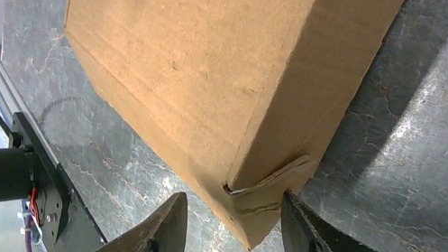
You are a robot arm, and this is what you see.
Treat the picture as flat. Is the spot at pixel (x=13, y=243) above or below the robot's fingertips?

below

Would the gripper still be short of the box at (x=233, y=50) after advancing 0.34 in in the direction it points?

yep

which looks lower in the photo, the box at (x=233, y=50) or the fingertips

the fingertips

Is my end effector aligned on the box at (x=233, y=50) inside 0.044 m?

nope

